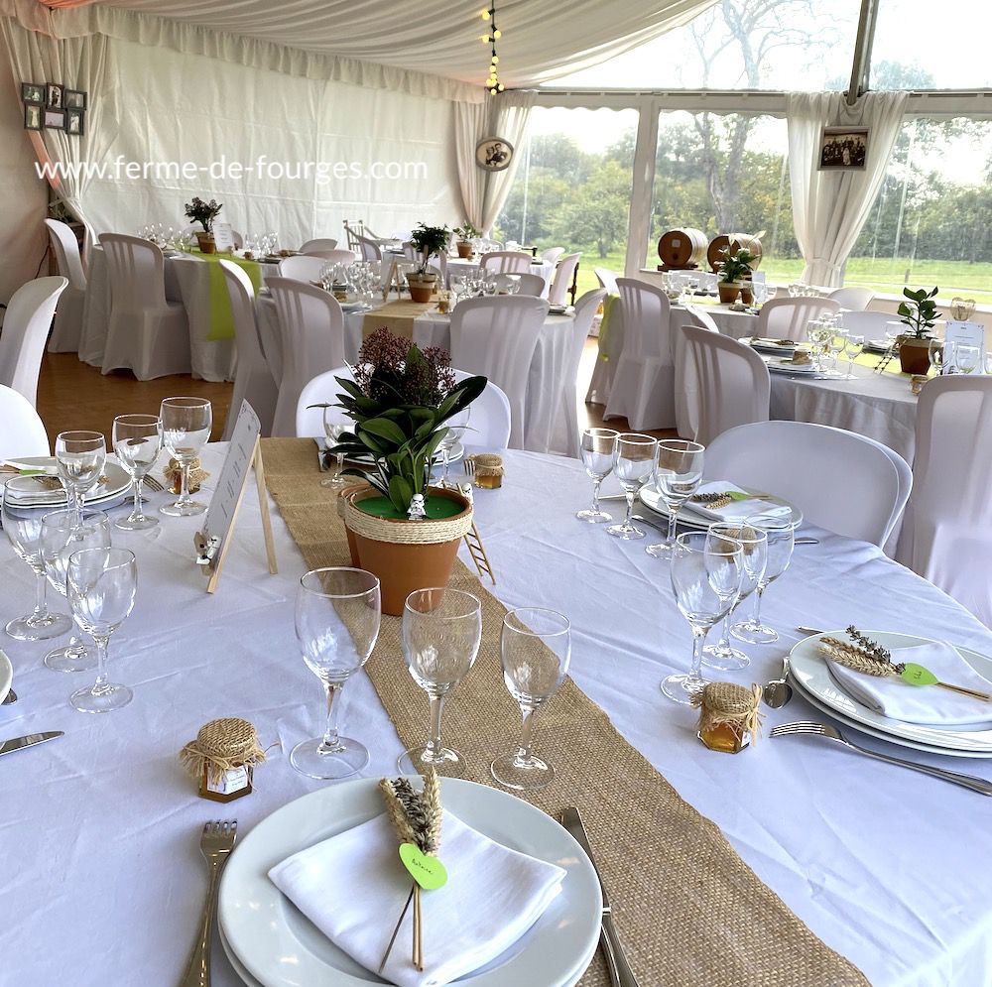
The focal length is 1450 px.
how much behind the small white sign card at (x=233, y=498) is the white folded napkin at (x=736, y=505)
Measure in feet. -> 1.1
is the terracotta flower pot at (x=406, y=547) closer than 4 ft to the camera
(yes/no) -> No
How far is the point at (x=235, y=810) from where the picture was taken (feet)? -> 4.5
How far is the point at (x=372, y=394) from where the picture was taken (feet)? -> 5.6
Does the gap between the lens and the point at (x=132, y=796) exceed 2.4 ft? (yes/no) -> Yes
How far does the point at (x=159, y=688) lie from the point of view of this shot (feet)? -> 5.1
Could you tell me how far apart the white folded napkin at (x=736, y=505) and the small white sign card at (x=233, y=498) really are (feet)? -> 2.4
